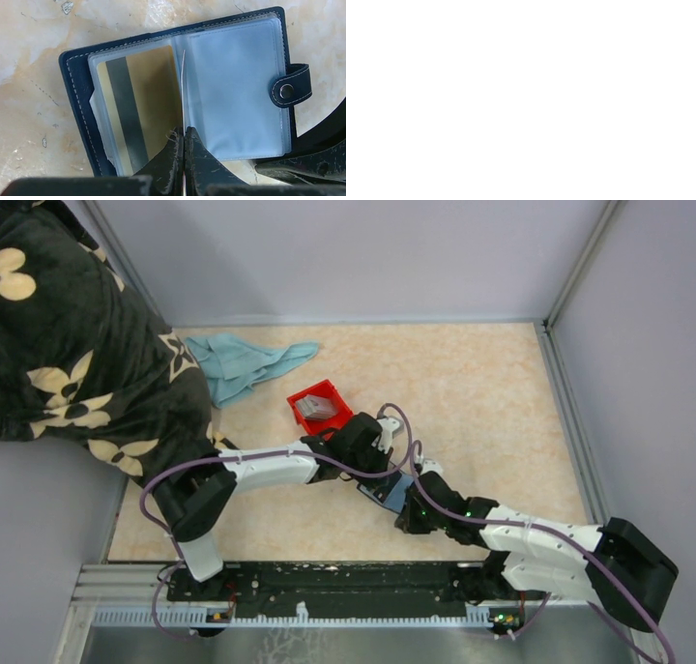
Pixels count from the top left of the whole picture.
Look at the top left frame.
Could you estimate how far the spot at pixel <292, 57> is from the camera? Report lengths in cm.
21 cm
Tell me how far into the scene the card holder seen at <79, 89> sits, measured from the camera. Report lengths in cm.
16 cm
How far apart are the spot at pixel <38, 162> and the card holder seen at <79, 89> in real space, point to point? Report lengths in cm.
6 cm
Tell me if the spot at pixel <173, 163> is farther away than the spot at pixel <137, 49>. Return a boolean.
false
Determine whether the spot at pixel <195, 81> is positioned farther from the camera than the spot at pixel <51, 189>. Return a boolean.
true
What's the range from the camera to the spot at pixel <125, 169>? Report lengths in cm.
16 cm
